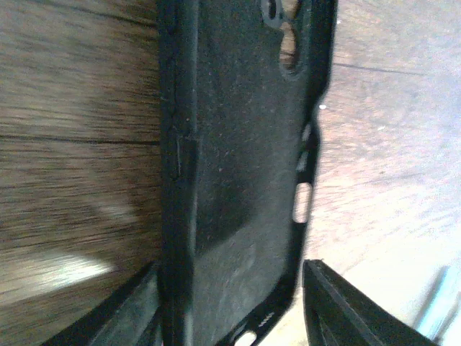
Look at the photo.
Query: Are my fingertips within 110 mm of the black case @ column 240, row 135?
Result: yes
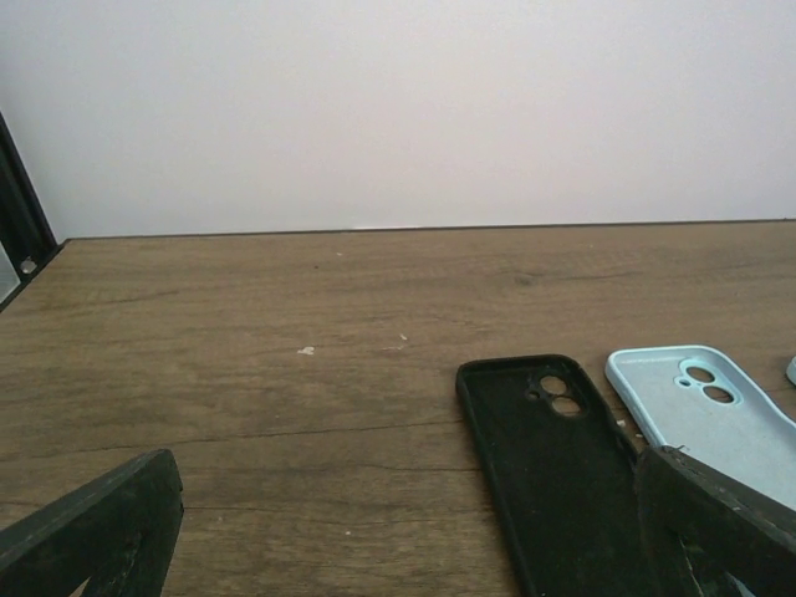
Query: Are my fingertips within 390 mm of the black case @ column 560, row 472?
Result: yes
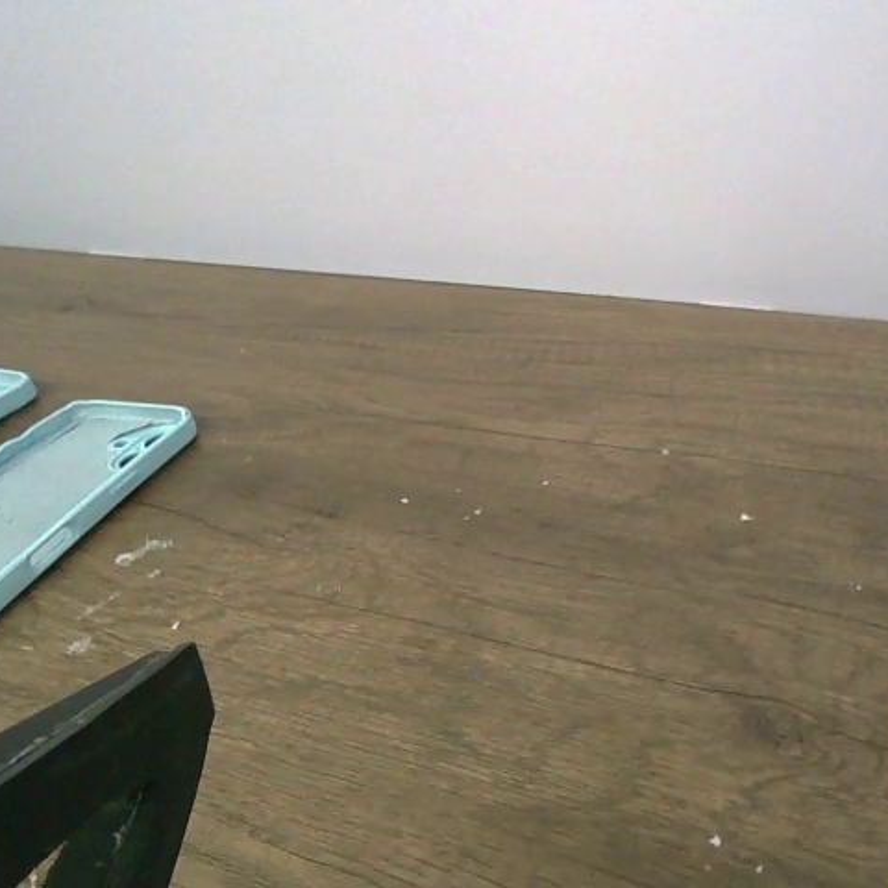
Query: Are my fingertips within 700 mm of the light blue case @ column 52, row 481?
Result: yes
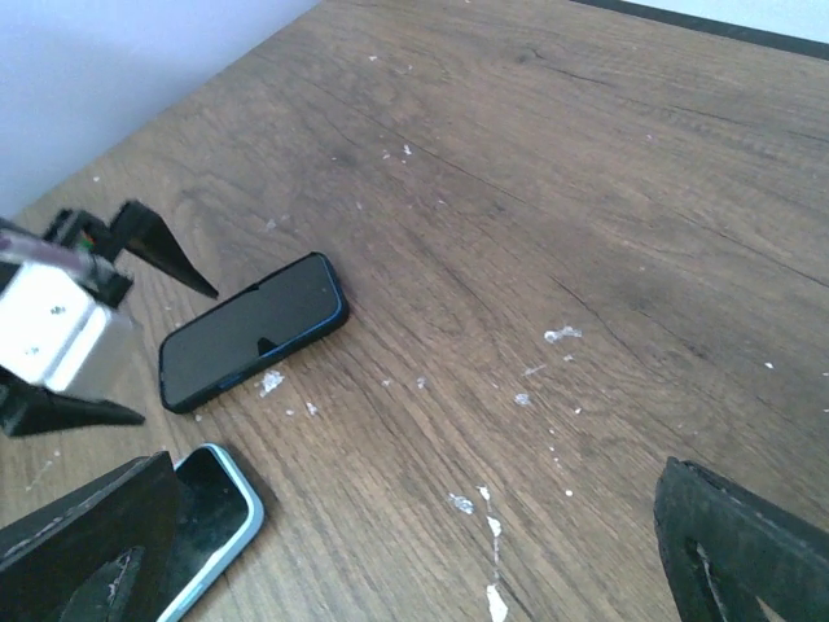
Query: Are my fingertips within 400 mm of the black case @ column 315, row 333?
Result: yes
